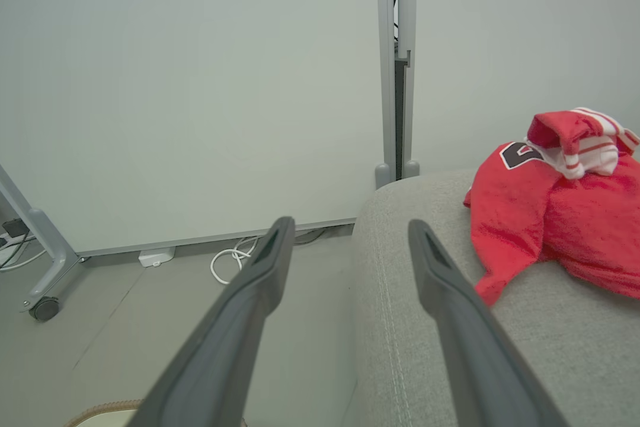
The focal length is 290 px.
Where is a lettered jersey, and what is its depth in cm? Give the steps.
Location: (575, 225)
Endpoints: (582, 108), (584, 278)
Apparent span = sqrt((584 - 582)^2 + (278 - 108)^2) = 170 px
Actual span ≈ 14.6 cm
Depth = focal length * actual span / apparent span = 290 * 14.6 / 170 = 24.9 cm
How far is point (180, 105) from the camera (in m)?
0.637
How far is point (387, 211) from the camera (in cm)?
40.1
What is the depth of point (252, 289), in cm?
7.6
